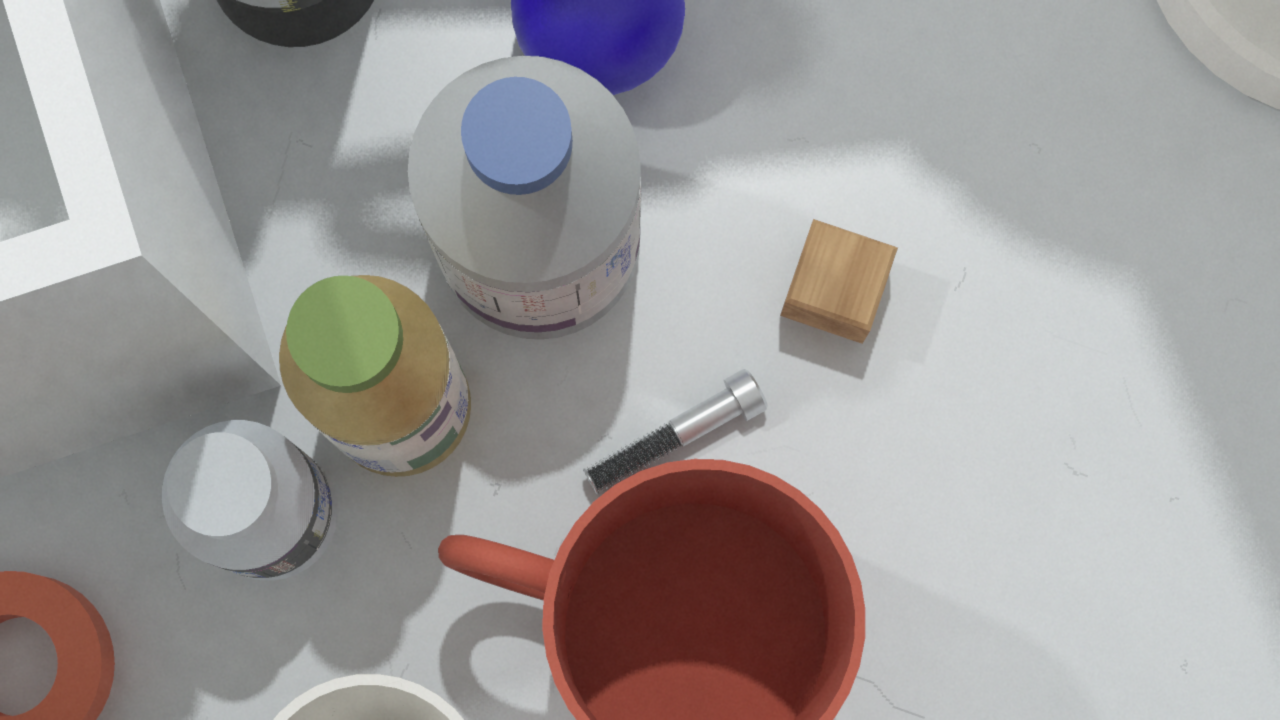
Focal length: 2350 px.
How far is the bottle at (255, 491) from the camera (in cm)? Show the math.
Physical size ~ 4.3 cm
Edge pixels: (218, 566), (283, 436)
Size in pixels = sqrt((283 - 218)**2 + (566 - 436)**2) = 145 px
Depth = focal length * physical size / size in pixels = 2350 * 4.3 / 145 = 69.7 cm
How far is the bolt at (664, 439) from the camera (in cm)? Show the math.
Physical size ~ 6.2 cm
Edge pixels: (590, 481), (758, 387)
Size in pixels = sqrt((758 - 590)**2 + (481 - 387)**2) = 193 px
Depth = focal length * physical size / size in pixels = 2350 * 6.2 / 193 = 75.5 cm
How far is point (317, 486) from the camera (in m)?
0.722
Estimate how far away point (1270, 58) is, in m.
0.756
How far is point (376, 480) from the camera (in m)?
0.770
